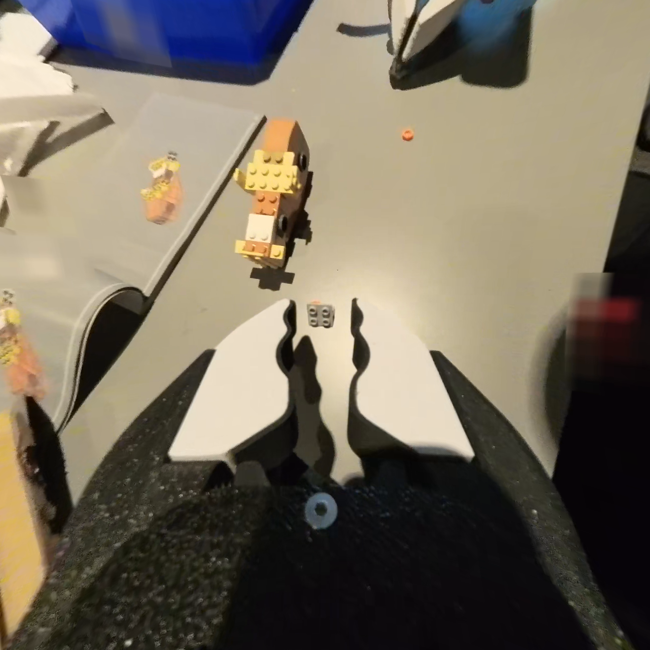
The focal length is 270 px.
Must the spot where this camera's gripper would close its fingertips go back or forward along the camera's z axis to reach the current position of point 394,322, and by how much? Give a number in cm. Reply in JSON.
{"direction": "back", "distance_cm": 3.5}

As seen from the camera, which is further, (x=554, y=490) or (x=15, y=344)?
(x=15, y=344)

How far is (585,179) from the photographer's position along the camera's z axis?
0.594ft

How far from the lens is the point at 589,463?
13.3 centimetres

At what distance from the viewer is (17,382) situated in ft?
0.60

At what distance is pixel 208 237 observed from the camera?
0.694ft

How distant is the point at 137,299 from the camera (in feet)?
0.62

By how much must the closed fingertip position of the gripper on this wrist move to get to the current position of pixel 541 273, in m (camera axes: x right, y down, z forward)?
(0.134, -0.021, 0.025)

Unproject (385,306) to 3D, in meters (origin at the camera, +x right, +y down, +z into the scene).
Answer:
(0.039, -0.012, 0.175)

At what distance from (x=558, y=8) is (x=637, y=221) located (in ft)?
0.70

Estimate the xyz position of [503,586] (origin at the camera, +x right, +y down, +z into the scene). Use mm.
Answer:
(27, 39, 41)

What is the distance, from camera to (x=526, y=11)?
9.16 inches

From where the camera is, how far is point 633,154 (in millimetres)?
185

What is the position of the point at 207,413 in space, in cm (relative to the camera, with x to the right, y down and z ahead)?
(-3.1, 2.3, 7.1)

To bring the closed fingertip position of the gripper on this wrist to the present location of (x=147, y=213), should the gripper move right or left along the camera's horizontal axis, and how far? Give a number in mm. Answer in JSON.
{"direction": "left", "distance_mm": 144}

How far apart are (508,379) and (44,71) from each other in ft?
1.66

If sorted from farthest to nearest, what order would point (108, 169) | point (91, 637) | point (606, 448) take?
1. point (108, 169)
2. point (606, 448)
3. point (91, 637)

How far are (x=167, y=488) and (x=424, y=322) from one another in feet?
0.50

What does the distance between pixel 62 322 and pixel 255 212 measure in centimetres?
13.7

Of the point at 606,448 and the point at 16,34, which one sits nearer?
the point at 606,448

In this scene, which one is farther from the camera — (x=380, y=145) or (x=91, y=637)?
(x=380, y=145)

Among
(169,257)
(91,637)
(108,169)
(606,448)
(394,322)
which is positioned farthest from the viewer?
(108,169)

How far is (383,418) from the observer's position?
0.230 ft

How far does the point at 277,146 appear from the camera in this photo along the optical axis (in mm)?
168

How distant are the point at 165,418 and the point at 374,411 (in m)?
0.05

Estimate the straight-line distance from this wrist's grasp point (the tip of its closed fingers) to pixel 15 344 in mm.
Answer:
206

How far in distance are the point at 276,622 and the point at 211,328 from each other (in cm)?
17.1
